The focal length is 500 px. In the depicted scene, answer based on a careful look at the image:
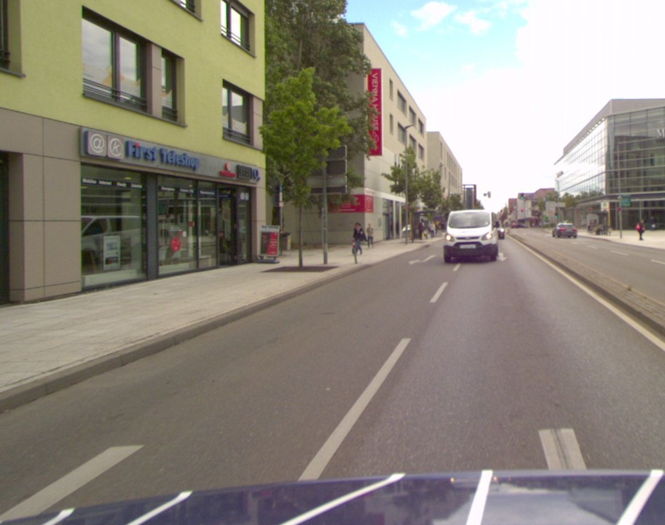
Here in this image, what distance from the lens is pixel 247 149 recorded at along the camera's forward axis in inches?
748

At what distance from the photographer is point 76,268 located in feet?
41.1

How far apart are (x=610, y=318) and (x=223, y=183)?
516 inches

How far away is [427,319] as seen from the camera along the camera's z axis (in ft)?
28.5

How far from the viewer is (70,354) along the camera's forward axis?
8059 millimetres

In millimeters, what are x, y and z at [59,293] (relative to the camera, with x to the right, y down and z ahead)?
(-4987, 548, 12183)

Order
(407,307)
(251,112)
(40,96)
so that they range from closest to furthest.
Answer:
1. (407,307)
2. (40,96)
3. (251,112)

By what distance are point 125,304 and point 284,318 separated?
369cm

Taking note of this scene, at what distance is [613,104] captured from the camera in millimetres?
66381

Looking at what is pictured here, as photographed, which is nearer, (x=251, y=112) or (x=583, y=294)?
(x=583, y=294)

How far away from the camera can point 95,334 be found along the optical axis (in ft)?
30.4

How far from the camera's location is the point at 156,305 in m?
11.8

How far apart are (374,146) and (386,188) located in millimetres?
8270

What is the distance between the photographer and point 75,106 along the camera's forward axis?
485 inches

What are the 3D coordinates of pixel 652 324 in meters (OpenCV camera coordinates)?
(4.85, 1.02, 6.75)

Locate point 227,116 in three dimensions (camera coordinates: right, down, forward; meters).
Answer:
(-3.13, -4.89, 18.26)

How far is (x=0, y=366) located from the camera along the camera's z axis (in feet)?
25.2

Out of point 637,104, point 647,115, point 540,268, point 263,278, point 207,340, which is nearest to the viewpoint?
point 207,340

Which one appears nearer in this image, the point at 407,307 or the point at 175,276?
the point at 407,307

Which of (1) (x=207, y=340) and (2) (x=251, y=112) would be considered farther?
(2) (x=251, y=112)

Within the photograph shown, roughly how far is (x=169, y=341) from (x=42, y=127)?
19.0 feet

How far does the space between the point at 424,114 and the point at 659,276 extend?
49.9 meters

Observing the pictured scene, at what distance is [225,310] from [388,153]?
32.3 m
